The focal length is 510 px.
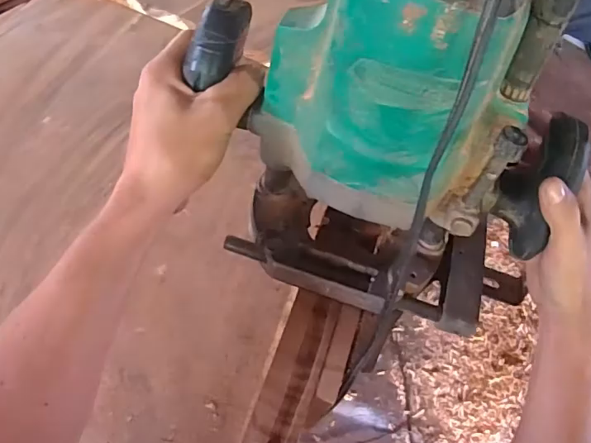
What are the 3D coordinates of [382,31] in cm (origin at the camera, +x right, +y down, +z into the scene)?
(4.2, -8.9, 22.5)

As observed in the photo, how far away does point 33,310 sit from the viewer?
27.4 centimetres

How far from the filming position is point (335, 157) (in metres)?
0.288

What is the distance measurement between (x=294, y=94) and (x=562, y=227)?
18.7 centimetres

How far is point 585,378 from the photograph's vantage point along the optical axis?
0.317 m

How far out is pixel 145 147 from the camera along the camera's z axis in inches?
11.79

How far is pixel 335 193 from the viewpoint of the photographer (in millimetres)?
307

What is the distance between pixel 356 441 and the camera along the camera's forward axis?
1482mm

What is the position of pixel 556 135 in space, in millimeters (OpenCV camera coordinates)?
(173, -57, 301)

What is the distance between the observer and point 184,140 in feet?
0.980

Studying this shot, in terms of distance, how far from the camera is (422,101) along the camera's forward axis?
245 mm

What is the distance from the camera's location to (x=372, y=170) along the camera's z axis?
0.933 ft

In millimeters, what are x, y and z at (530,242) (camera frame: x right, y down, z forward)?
(160, 13, 319)
